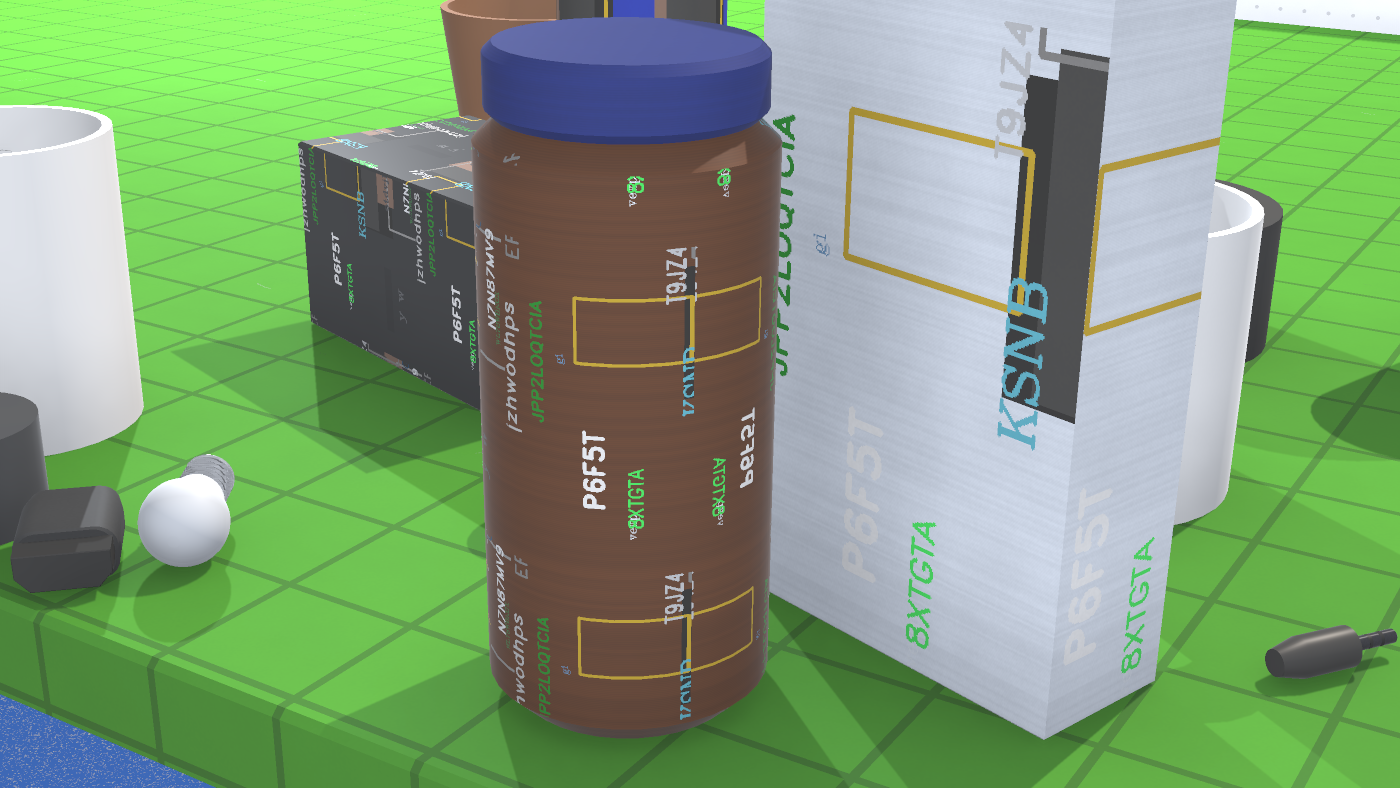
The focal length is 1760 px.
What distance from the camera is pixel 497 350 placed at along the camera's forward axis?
0.357m

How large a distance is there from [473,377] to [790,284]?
171 mm

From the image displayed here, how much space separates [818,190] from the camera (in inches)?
15.64

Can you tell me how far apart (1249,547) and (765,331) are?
7.19 inches

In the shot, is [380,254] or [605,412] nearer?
[605,412]

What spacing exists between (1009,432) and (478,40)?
0.417 metres

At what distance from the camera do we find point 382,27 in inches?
47.67

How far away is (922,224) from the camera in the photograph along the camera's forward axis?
37.5cm

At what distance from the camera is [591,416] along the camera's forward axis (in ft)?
1.145

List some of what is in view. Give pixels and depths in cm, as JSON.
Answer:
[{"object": "jar", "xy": [627, 367], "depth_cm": 34.5}, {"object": "plug", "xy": [68, 539], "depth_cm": 44.1}]

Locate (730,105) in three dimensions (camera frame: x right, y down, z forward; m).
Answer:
(0.006, -0.055, 0.337)

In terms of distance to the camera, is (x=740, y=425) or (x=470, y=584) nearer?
(x=740, y=425)

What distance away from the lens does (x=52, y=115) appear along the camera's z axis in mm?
546

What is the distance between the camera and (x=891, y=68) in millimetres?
372

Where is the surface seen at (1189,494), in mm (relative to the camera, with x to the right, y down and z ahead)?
(134, 28, 484)

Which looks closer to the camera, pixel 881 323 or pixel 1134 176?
pixel 1134 176

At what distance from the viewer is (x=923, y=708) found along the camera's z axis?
15.56 inches
